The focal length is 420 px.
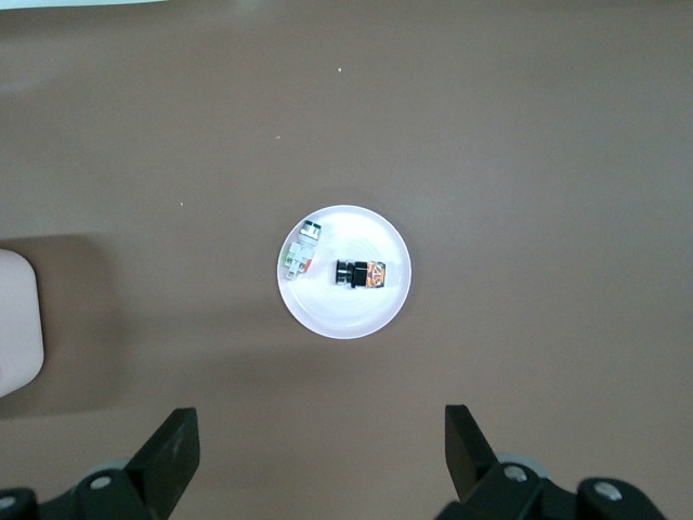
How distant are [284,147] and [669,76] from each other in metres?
0.550

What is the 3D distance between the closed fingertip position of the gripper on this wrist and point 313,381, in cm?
45.1

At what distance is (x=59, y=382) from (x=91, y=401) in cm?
5.4

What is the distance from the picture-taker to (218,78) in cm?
59.2

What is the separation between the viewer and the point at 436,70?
1.926 ft

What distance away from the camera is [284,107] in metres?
0.591

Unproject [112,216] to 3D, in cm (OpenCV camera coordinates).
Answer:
(-34.0, -6.5, 59.8)

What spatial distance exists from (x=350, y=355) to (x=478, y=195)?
0.290m

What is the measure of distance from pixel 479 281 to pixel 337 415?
0.913 ft

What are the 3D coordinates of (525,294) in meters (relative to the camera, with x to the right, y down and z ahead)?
(0.250, 0.046, 0.591)

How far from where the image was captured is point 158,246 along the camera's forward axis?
59.8 cm

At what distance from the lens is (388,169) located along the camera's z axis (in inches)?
23.28

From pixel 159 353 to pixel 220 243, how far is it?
0.599 ft

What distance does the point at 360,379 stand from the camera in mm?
598

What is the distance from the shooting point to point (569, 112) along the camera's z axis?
0.586 meters

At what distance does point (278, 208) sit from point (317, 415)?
301 mm

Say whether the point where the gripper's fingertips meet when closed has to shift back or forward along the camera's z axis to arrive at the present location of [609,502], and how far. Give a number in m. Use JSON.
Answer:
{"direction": "back", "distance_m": 0.073}

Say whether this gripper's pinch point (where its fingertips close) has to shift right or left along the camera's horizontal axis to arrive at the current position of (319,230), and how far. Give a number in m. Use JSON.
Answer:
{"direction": "left", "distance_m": 0.029}

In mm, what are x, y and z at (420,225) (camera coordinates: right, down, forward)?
(101, -51, 592)

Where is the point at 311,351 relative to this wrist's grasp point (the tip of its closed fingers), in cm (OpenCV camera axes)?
(-4.3, 6.8, 43.4)

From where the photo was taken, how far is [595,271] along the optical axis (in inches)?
23.20

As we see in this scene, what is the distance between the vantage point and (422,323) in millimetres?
595
